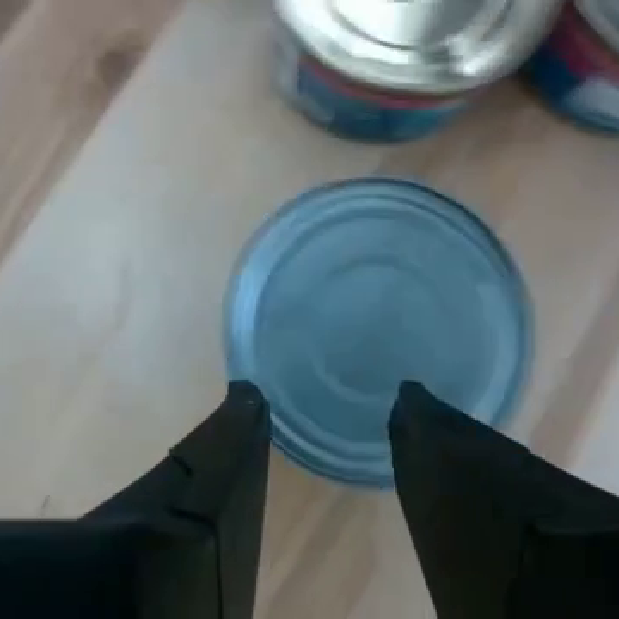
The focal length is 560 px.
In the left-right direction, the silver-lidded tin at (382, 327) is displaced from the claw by 20 millimeters to the right.
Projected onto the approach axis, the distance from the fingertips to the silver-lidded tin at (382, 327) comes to 48 millimeters.
